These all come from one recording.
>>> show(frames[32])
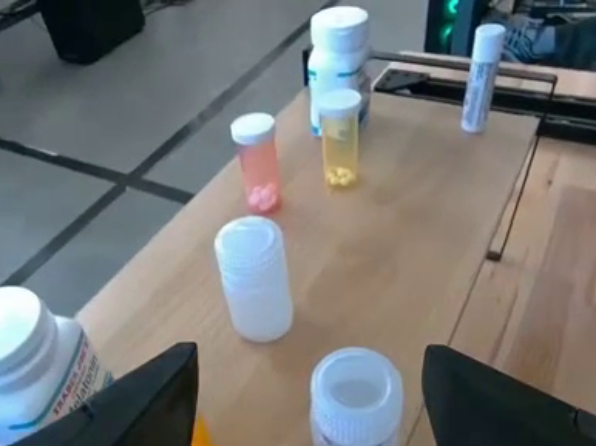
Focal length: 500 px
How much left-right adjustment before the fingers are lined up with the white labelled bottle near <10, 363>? Left: 10.3 centimeters
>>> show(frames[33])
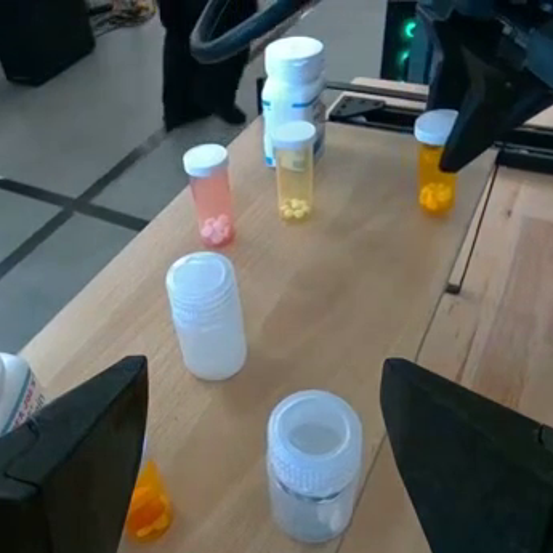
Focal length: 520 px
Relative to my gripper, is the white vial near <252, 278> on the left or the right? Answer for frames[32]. Left
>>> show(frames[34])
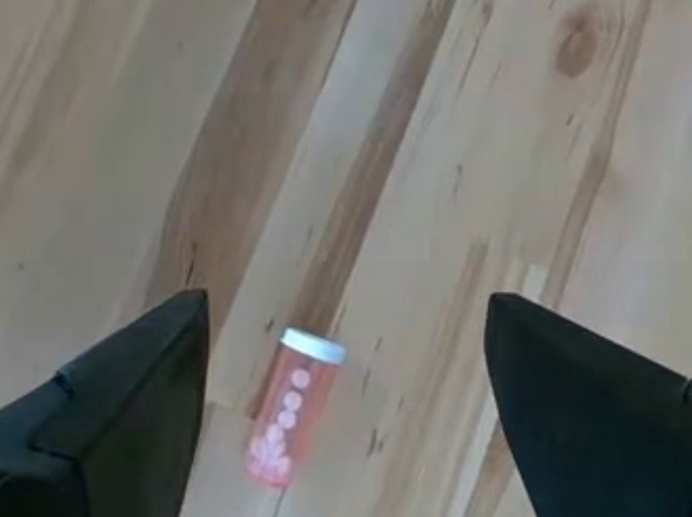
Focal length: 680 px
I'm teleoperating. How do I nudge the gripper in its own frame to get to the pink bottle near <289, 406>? Left: 1.5 centimeters; down: 12.8 centimeters; forward: 15.4 centimeters
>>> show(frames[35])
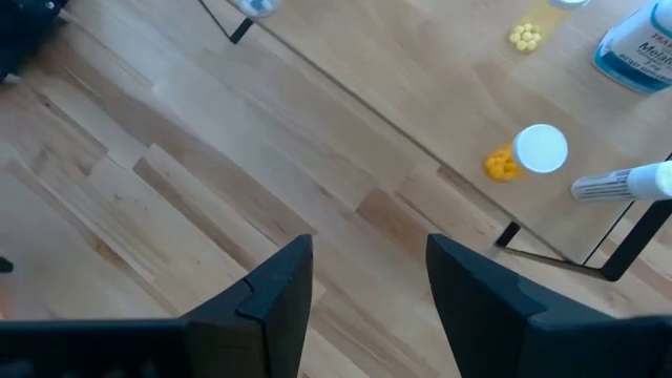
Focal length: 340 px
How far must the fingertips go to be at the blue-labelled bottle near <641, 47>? 21.9 centimeters
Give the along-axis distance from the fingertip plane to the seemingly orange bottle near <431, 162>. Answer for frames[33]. 24.0 centimeters
